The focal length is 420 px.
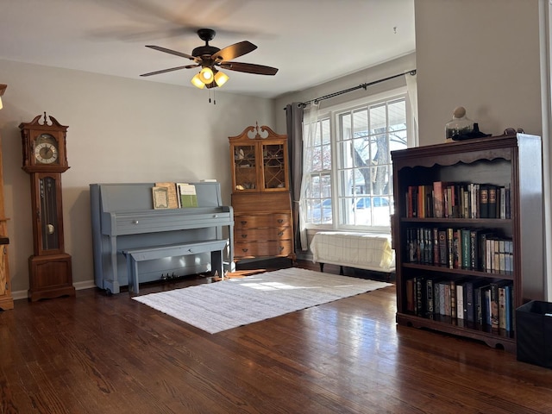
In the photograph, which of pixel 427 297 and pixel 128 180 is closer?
pixel 427 297

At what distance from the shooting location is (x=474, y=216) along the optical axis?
2.82 metres

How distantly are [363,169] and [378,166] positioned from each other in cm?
28

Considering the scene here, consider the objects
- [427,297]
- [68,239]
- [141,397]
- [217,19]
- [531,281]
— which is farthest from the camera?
[68,239]

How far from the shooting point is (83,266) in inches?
202

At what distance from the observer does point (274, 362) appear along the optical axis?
2.57 meters

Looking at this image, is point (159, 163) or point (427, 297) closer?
point (427, 297)

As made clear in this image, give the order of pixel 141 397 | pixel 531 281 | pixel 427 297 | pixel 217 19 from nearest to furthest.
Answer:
pixel 141 397, pixel 531 281, pixel 427 297, pixel 217 19

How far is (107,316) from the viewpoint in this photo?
375 centimetres

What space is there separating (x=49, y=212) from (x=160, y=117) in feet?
6.29

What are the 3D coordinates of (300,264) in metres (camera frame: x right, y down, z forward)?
(0.36, 0.83, 6.12)

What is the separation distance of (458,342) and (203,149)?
14.6 feet

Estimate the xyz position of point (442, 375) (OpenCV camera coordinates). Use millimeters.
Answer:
(910, 920, 2309)

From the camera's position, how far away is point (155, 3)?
3414 millimetres

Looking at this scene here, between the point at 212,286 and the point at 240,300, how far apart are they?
788 mm

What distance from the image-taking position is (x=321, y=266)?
18.4ft

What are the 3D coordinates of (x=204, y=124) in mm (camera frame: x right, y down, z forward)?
(-1041, -1205, 6191)

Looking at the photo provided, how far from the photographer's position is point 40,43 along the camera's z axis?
4.18 m

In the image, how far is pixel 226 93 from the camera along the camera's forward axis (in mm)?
6441

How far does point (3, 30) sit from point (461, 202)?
4159 mm

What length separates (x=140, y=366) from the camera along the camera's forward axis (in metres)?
2.61

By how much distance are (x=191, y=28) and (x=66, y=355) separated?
2.98 metres
